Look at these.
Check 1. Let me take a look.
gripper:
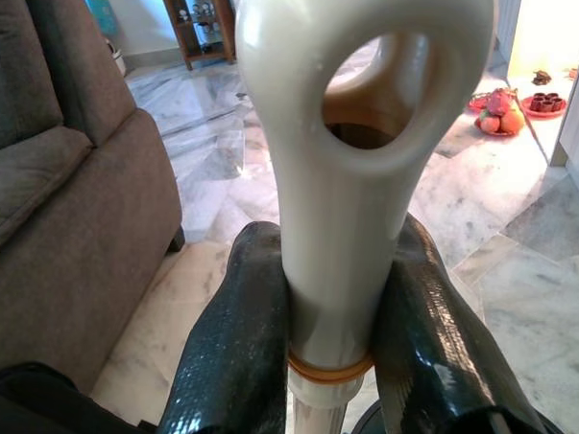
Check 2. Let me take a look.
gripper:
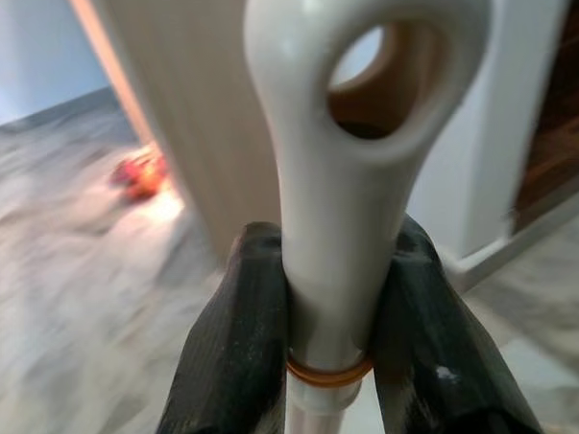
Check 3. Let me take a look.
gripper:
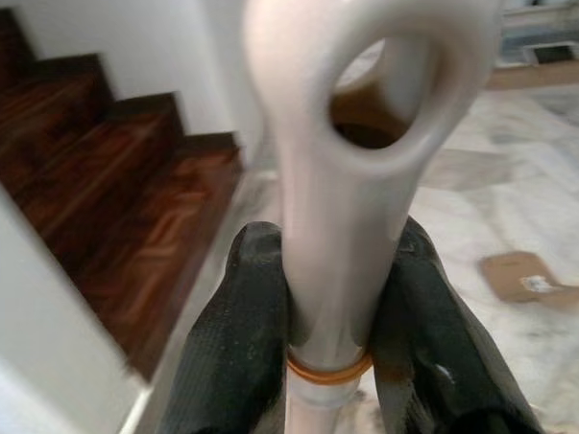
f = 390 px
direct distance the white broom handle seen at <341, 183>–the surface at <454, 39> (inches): 1.2
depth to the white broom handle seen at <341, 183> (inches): 2.3
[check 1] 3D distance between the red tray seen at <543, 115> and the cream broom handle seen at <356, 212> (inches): 63.6
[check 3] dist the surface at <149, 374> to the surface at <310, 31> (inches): 37.2
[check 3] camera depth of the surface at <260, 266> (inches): 2.8
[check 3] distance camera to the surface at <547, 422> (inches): 30.4
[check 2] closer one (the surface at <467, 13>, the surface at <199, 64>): surface at <467, 13>
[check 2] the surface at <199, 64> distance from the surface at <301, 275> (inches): 34.3
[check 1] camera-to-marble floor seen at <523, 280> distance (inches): 36.6
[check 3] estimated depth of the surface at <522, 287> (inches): 38.4
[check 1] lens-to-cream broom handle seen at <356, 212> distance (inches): 2.4
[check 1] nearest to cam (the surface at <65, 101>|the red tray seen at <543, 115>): surface at <65, 101>
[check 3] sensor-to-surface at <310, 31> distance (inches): 2.3
